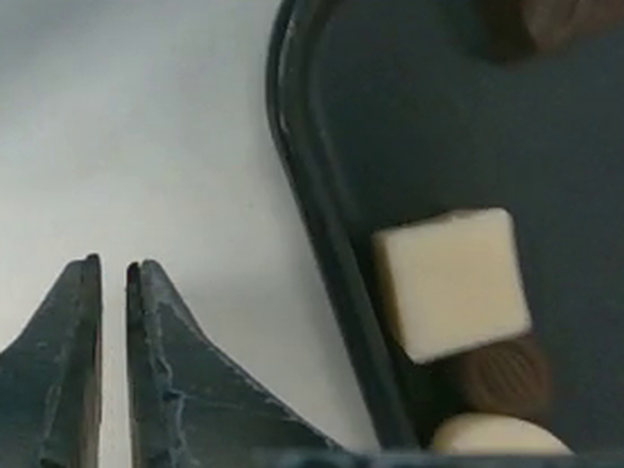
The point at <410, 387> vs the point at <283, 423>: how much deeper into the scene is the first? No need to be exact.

Around 5 inches, I think.

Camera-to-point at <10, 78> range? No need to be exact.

7 inches, roughly.

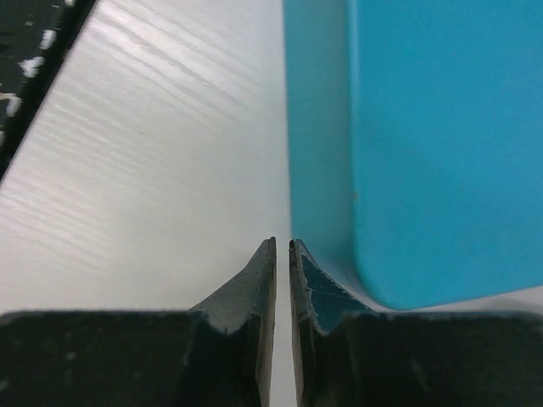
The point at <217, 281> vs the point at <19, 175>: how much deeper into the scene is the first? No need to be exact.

Around 1 inch, I think.

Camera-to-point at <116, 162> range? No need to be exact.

6 inches, roughly.

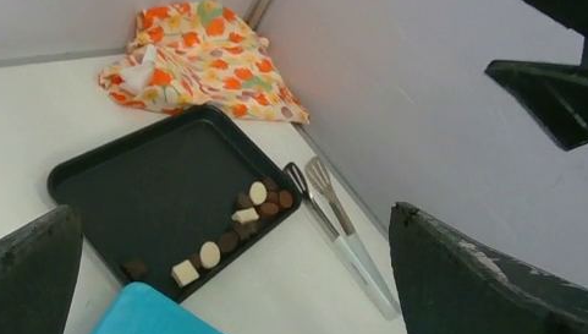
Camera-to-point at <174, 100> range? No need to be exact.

32 inches, roughly.

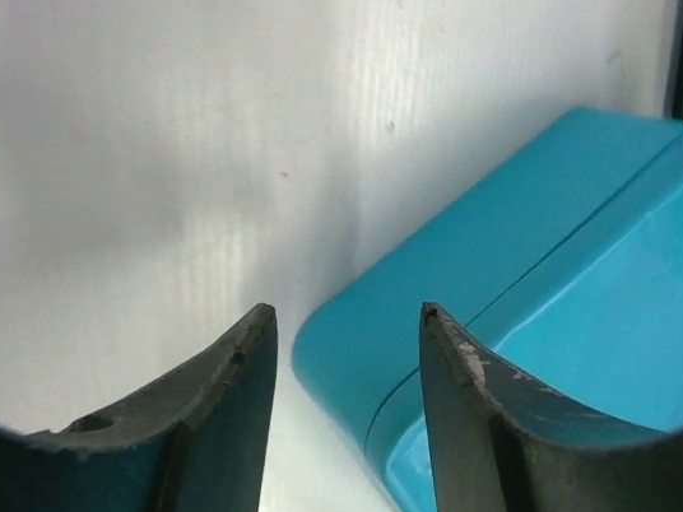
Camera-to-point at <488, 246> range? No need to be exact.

8 inches, roughly.

